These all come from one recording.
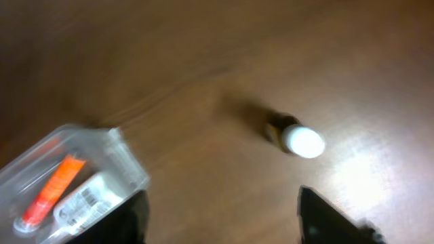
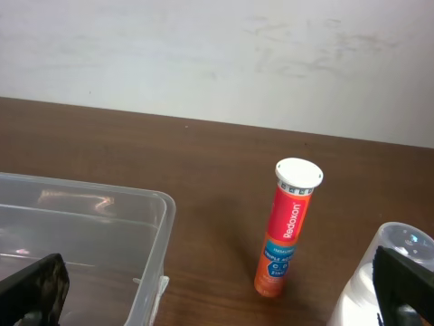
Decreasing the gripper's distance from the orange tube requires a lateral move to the right.
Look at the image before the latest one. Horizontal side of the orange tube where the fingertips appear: right
